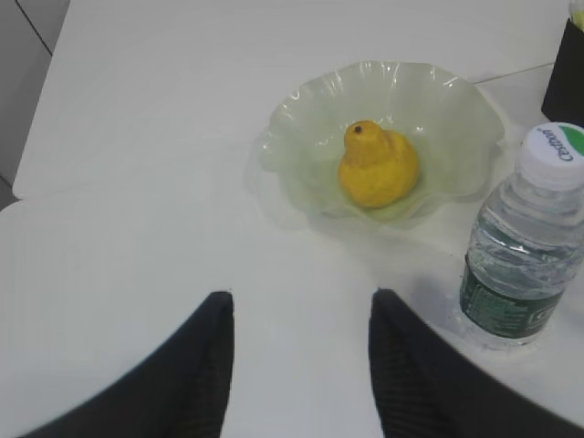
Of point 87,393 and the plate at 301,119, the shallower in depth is point 87,393.
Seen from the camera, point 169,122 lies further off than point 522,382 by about 0.26 metres.
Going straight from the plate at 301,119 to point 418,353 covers 0.41 metres.
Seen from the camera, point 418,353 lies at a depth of 0.09 metres.
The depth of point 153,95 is 0.62 metres.
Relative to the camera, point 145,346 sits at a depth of 0.38 metres.
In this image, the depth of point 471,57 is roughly 0.56 metres.
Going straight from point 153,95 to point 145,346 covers 0.37 metres.
